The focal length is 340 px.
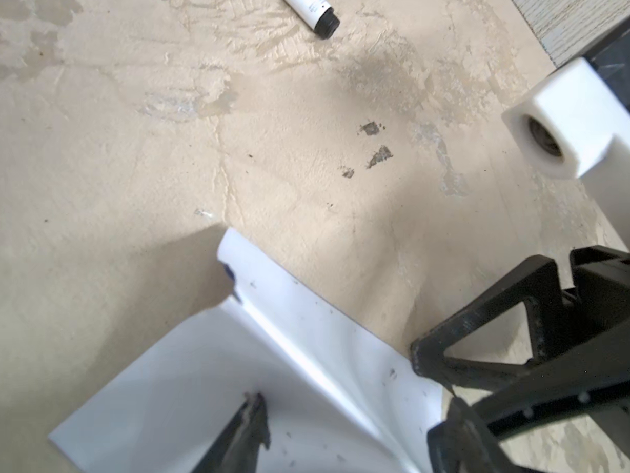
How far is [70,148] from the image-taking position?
130mm

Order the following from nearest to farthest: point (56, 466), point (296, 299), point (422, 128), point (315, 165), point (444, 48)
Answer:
point (56, 466), point (296, 299), point (315, 165), point (422, 128), point (444, 48)

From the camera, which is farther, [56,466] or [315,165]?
[315,165]

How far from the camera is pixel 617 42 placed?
0.300 ft

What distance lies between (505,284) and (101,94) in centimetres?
18.4

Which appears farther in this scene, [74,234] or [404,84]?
[404,84]

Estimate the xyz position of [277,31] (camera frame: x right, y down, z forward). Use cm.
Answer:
(-2.0, -10.7, 19.0)

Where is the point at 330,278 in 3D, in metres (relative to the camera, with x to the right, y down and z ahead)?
(0.008, 0.017, 0.157)

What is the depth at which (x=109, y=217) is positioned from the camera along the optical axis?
0.128m

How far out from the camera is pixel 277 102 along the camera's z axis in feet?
0.572

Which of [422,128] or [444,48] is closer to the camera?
[422,128]

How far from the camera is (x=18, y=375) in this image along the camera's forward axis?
0.108 meters

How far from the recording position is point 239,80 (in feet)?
0.554

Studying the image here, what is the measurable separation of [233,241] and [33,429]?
7.3cm

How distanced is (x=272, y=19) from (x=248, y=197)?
10.6 cm

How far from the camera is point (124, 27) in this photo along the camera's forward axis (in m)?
0.152

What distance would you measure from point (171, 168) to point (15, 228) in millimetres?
49

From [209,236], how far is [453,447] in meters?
0.106

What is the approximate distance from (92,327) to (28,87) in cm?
8.2

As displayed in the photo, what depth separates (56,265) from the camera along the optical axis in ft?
0.388

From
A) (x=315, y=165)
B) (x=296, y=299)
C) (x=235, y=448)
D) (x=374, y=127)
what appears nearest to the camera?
(x=235, y=448)

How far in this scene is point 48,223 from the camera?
4.75 inches

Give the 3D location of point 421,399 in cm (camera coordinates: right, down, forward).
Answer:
(5.0, 7.1, 16.0)
